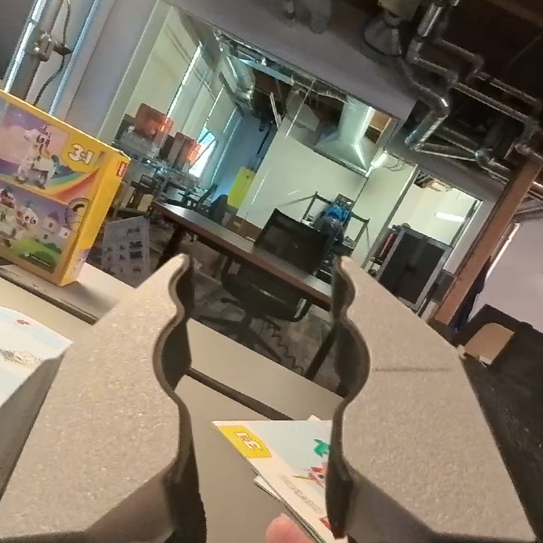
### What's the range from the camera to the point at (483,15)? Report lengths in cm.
It's 417.2 cm away.

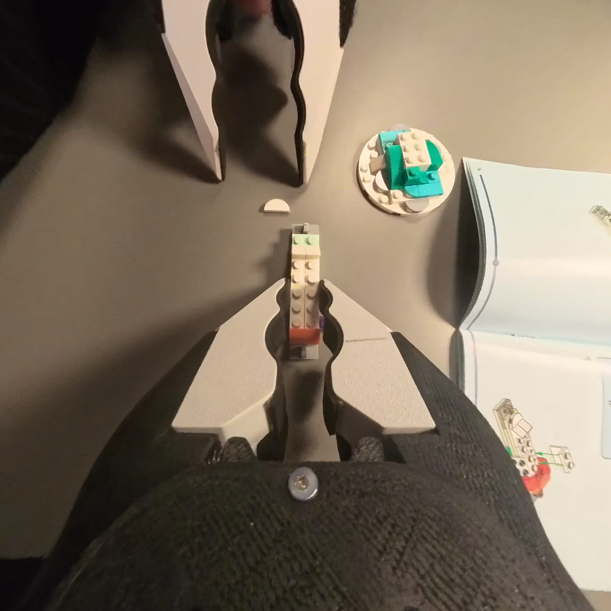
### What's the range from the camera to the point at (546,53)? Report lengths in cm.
It's 19.6 cm away.

